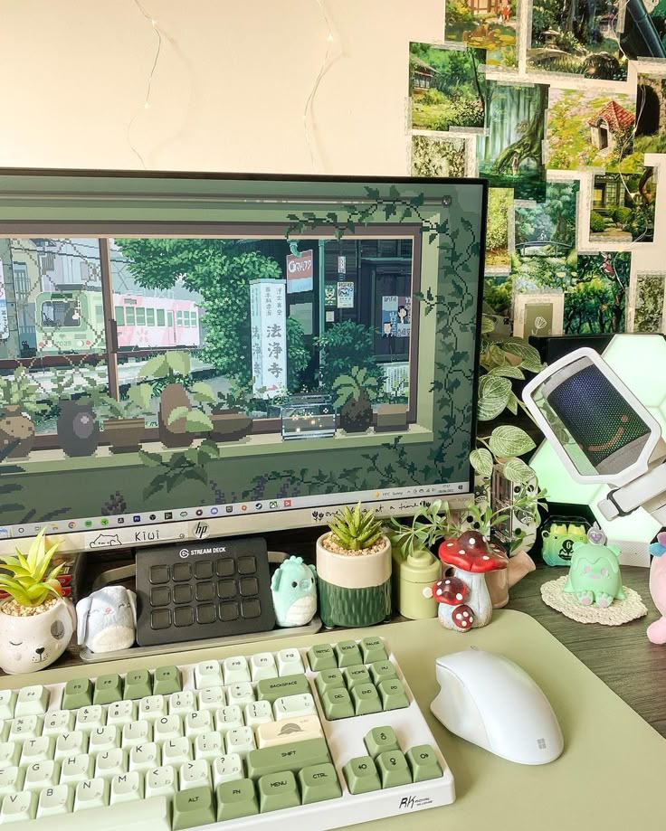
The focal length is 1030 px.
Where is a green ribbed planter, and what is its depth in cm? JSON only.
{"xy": [354, 604], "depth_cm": 79.8}
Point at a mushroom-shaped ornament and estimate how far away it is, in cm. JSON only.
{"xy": [467, 580], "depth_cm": 80.5}
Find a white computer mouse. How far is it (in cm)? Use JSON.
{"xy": [496, 707], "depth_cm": 66.6}
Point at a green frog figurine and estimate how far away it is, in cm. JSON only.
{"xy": [594, 571], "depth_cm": 85.0}
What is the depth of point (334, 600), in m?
0.800
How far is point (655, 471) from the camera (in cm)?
72.8
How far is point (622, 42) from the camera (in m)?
0.956
